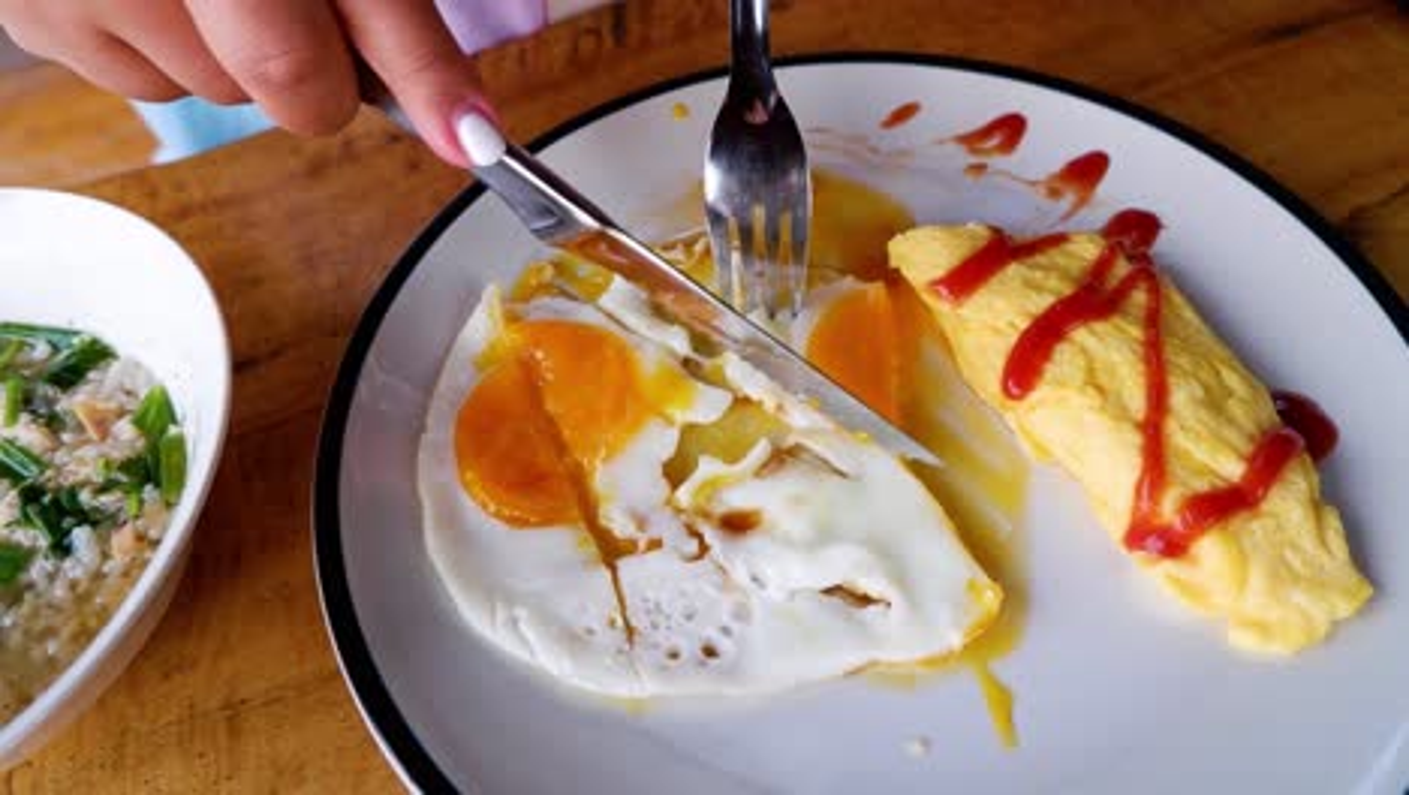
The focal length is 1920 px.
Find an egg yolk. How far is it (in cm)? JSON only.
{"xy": [552, 420], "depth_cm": 39.7}
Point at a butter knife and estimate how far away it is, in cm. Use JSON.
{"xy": [660, 278], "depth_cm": 38.4}
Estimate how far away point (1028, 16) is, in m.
0.473
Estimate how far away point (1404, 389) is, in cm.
37.2
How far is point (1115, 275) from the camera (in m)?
0.403
